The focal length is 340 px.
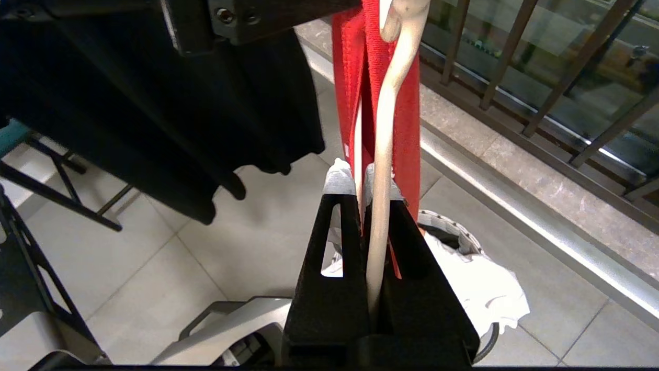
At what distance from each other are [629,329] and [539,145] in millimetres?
599

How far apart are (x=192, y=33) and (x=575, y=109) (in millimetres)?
873

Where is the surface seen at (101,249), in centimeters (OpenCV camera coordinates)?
(-94.4, 26.7, 139.8)

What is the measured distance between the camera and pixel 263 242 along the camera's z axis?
1.234 metres

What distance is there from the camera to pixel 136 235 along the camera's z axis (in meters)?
1.378

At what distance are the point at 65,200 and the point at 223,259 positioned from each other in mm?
610

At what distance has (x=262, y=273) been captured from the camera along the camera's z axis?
3.917 ft

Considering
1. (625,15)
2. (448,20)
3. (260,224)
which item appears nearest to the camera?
(625,15)

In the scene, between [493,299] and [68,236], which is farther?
[68,236]

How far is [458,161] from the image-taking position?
1109mm

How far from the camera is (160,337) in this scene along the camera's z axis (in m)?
1.205

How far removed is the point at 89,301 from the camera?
1.332 meters

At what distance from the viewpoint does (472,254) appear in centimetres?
79.8

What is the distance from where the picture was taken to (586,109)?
0.745 meters

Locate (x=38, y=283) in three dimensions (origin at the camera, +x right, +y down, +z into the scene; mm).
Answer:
(-333, 113, 386)

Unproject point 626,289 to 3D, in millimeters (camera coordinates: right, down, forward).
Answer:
(791, 276, 895)

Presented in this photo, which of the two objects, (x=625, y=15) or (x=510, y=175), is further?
(x=510, y=175)

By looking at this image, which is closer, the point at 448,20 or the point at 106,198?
the point at 448,20

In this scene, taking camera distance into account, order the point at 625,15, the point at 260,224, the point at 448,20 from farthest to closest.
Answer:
the point at 260,224, the point at 448,20, the point at 625,15

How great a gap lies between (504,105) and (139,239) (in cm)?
138.5

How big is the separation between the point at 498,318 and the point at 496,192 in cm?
46.7

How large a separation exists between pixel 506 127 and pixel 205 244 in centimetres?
108.3

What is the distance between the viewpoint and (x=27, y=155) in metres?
1.443
